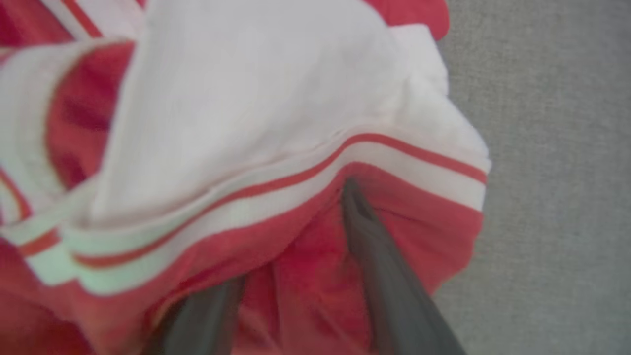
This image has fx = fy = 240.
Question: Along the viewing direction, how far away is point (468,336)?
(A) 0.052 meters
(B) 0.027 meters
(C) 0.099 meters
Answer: (C) 0.099 meters

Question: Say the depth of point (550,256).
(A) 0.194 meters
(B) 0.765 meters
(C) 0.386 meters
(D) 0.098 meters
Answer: (D) 0.098 meters

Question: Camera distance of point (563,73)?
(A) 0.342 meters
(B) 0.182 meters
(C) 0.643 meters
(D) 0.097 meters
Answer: (D) 0.097 meters

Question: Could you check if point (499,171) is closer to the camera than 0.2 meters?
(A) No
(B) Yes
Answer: (B) Yes

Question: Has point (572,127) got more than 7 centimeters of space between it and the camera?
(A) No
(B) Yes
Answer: (B) Yes

